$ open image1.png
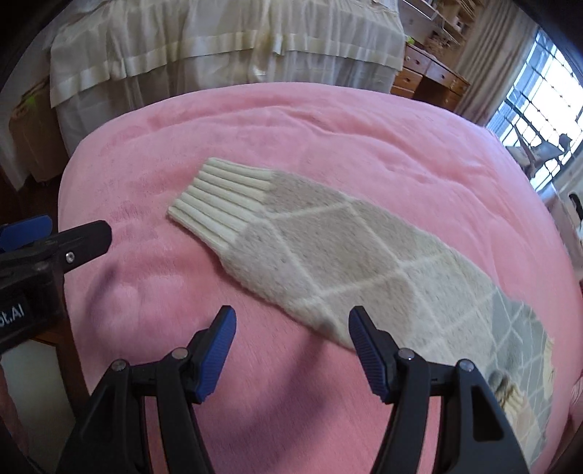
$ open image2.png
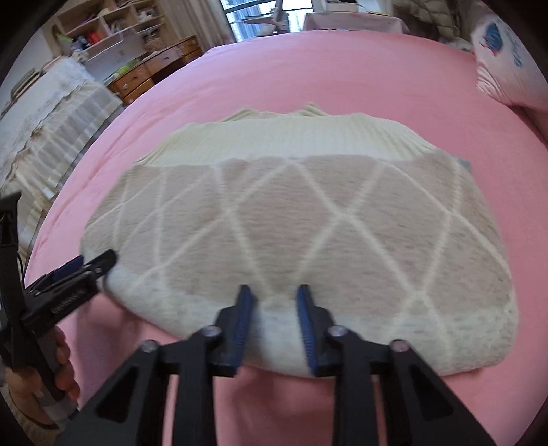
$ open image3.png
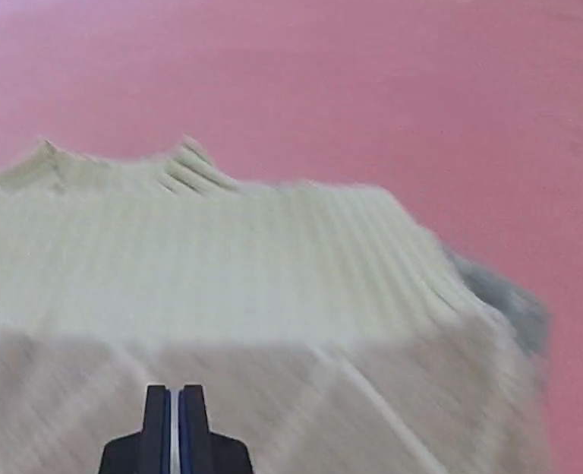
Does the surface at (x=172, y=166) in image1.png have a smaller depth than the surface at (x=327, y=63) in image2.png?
Yes
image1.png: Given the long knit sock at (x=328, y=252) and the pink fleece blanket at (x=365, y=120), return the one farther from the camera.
pink fleece blanket
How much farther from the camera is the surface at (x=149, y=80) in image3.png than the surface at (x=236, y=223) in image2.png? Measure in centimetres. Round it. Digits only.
17
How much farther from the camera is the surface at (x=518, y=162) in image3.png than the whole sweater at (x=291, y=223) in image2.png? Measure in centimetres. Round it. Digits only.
15
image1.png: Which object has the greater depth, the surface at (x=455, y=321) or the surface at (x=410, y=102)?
surface at (x=410, y=102)
